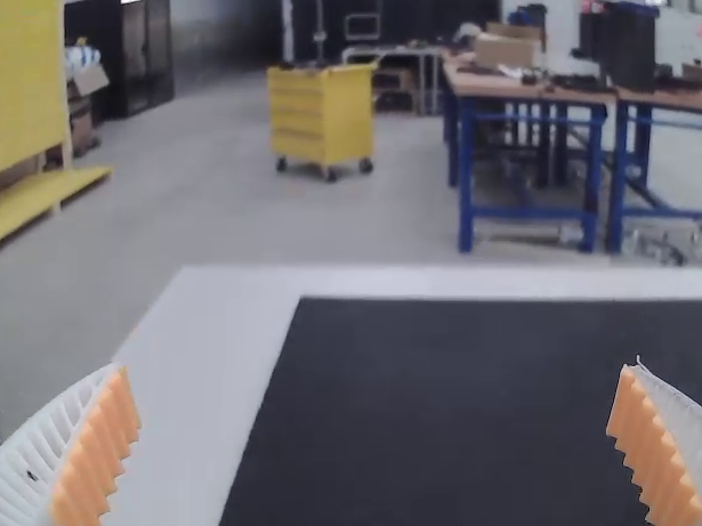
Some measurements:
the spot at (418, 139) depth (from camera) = 5953 mm
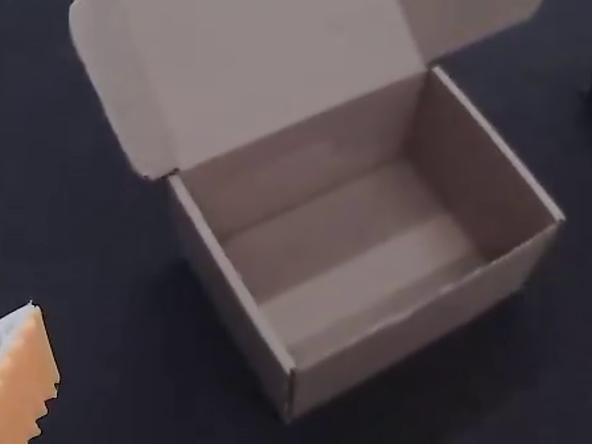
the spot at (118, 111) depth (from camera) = 300 mm
